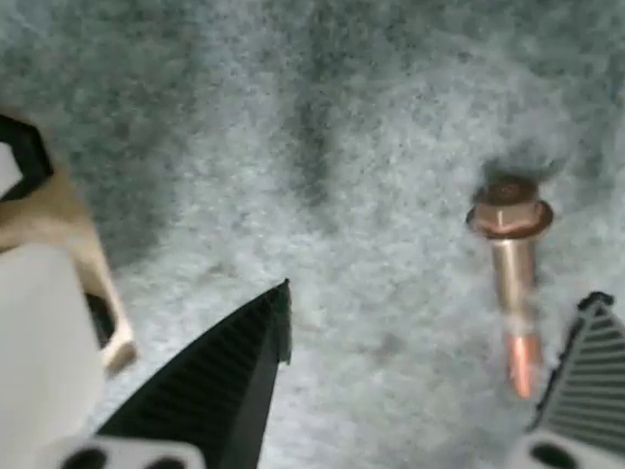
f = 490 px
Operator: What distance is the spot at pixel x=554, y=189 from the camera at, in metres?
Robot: 0.130 metres
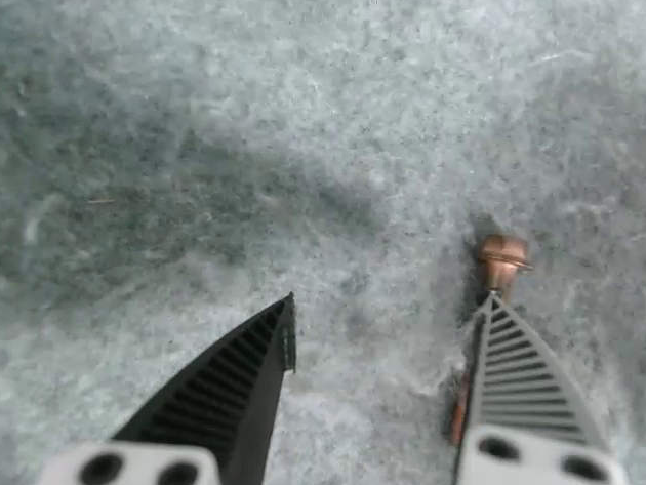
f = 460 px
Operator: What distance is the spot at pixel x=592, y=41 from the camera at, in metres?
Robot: 0.197 metres
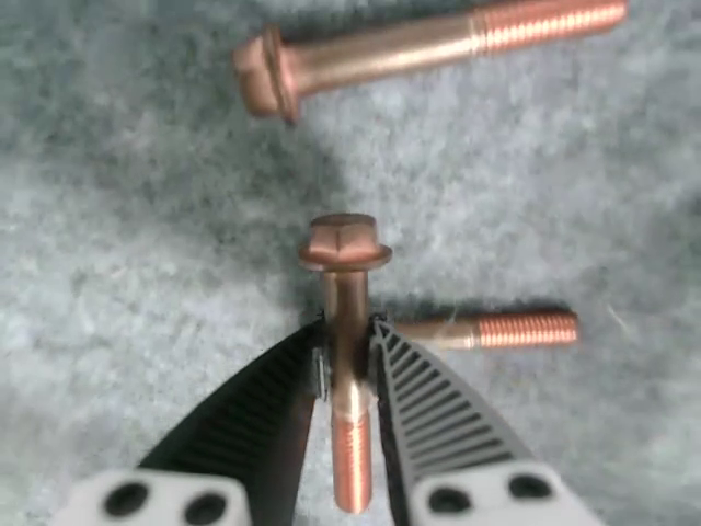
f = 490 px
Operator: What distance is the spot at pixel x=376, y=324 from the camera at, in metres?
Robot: 0.119 metres
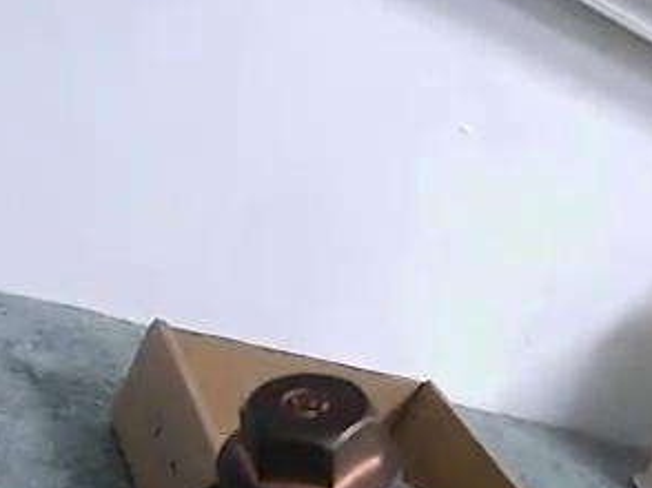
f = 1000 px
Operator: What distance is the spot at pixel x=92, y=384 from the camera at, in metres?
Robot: 0.438 metres
